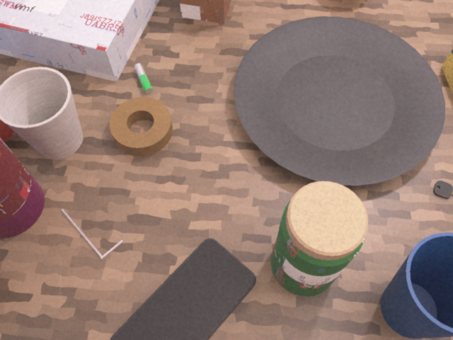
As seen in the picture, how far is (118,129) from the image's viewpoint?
1.695 feet

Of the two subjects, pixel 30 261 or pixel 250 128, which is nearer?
pixel 30 261

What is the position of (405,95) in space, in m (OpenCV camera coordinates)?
(0.221, -0.091, 0.550)

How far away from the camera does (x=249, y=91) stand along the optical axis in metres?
0.55

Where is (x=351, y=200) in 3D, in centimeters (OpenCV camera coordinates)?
(9.8, 2.4, 35.0)

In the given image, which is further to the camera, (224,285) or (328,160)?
(328,160)

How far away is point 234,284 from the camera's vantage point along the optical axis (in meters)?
0.44

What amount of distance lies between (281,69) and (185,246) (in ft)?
0.85

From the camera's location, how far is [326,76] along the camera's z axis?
1.873 ft

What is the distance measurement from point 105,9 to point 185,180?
241 mm

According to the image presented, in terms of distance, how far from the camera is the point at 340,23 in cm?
59.5

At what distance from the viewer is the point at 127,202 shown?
494 millimetres

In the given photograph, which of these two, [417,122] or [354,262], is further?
[417,122]

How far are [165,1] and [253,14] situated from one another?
12.8 cm

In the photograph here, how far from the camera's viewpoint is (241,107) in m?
0.53

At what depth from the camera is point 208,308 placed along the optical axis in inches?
17.01

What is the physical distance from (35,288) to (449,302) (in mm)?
402
